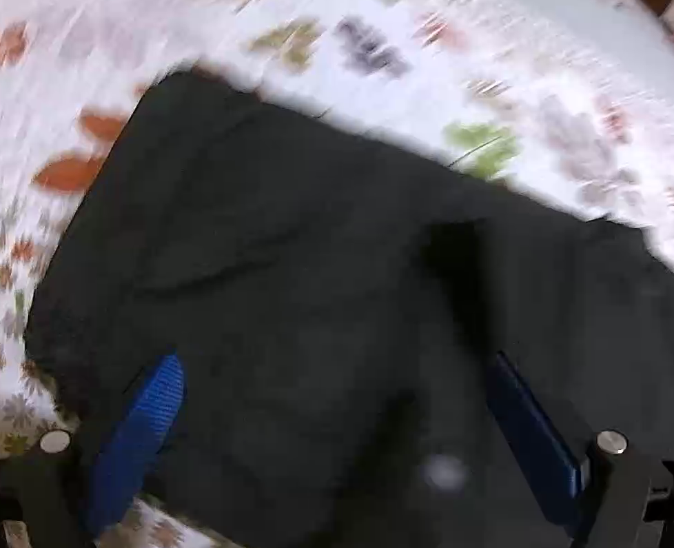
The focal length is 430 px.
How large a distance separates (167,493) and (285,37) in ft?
1.015

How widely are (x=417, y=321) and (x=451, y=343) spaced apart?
0.61 inches

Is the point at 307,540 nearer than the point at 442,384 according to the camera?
Yes

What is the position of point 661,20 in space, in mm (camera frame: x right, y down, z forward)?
(1444, -1085, 1202)

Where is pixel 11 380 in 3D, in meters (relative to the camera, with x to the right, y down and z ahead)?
(-0.128, 0.045, 0.127)

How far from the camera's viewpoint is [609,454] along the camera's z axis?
0.217 feet

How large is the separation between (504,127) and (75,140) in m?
0.343

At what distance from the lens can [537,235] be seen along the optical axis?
0.680 feet

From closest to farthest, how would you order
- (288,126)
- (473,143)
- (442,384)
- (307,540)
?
(307,540)
(442,384)
(288,126)
(473,143)

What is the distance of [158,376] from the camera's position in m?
0.098

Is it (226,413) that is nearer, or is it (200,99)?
(226,413)

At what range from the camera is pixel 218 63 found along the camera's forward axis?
25.2 centimetres

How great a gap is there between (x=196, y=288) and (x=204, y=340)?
0.058 feet

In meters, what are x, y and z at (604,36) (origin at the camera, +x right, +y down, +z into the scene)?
(0.556, -0.479, 0.644)

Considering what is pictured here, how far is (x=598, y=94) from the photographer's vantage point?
484mm

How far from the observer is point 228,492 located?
0.117 metres

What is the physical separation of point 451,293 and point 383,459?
0.229ft

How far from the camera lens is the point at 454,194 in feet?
0.623

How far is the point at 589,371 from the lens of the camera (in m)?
0.183

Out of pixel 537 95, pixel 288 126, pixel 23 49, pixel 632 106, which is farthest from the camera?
pixel 632 106

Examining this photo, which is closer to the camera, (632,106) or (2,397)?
(2,397)

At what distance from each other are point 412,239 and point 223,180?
7.8cm

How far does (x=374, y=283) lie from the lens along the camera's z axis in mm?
158
